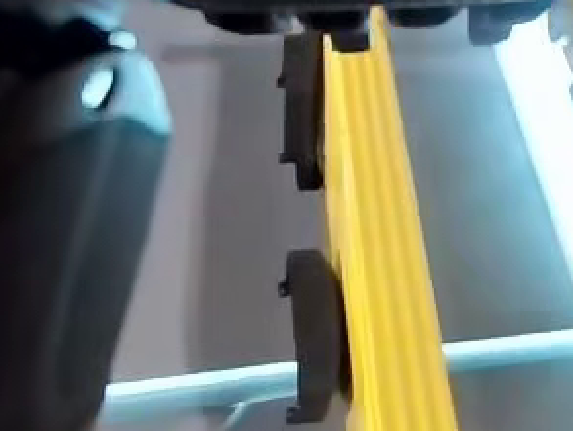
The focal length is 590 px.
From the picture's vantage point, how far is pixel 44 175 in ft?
0.180

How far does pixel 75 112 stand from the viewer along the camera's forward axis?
57 millimetres

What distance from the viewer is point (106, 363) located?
0.241 ft

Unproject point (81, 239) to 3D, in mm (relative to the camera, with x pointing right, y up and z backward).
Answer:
(-21, -2, -61)

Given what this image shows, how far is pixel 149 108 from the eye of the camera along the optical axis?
70 millimetres

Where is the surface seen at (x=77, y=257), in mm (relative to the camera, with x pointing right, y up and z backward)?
(-21, -4, -62)

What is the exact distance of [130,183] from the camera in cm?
6.7

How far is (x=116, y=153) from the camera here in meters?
0.064

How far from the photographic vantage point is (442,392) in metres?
0.366

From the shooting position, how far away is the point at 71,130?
0.185 feet

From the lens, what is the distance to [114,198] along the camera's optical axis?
0.213 feet

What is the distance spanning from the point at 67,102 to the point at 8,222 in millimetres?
12

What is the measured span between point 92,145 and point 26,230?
0.010 meters

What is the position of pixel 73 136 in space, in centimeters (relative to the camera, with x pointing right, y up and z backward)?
(-2.0, 0.8, -5.7)
